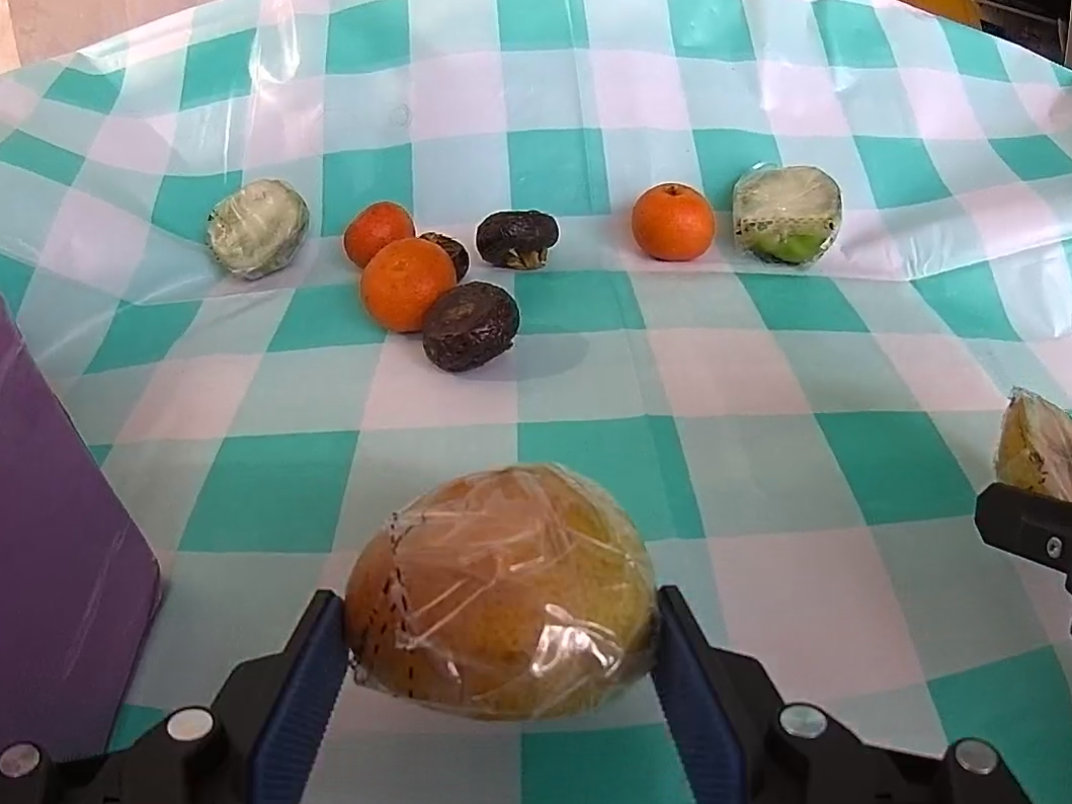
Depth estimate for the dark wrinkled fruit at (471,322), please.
23.1 centimeters.
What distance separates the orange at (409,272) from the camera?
25.1 centimeters.
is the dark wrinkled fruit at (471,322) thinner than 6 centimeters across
Yes.
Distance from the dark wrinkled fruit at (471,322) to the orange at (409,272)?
4.2 centimeters.
